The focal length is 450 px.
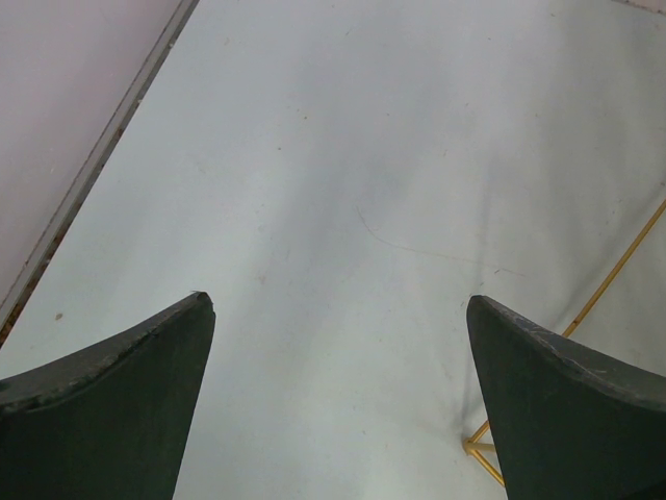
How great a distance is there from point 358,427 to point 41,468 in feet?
0.987

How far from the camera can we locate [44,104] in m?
0.379

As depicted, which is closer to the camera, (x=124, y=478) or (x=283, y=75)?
(x=124, y=478)

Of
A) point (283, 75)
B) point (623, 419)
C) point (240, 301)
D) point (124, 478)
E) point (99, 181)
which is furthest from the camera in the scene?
point (283, 75)

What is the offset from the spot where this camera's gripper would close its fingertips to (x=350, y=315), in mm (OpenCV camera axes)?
(13, 36, 223)

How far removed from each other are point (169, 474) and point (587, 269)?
40.0 cm

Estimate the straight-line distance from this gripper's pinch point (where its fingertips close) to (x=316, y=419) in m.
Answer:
0.223

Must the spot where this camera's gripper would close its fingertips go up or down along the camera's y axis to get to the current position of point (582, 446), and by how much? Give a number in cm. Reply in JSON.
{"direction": "down", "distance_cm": 1.7}

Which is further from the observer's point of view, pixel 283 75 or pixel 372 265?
pixel 283 75

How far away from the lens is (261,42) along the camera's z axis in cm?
47.0

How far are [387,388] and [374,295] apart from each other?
7.6 cm

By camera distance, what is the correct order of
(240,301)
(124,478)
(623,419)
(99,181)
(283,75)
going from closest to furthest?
(623,419) → (124,478) → (240,301) → (99,181) → (283,75)

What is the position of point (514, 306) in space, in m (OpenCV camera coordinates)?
(0.158, 0.049, 0.385)

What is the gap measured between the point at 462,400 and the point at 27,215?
0.404 m

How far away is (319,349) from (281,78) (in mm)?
274

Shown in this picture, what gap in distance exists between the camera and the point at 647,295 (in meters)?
0.398

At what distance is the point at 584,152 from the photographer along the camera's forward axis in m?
0.449

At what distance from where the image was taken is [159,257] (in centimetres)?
37.8

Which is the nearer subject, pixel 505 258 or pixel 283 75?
pixel 505 258

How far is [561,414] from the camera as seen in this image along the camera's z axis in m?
0.085

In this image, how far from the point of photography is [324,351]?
1.182ft

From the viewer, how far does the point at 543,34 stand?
50.4cm

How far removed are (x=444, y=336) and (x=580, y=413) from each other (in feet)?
0.986

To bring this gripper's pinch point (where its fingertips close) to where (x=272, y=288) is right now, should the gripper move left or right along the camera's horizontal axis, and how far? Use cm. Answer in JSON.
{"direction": "left", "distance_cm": 5.2}

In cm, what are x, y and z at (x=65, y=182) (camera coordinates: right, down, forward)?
(-25.5, -6.4, 42.8)

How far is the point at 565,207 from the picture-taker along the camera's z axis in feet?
1.392

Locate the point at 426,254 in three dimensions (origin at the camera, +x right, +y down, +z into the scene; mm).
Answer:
(83, 4, 396)
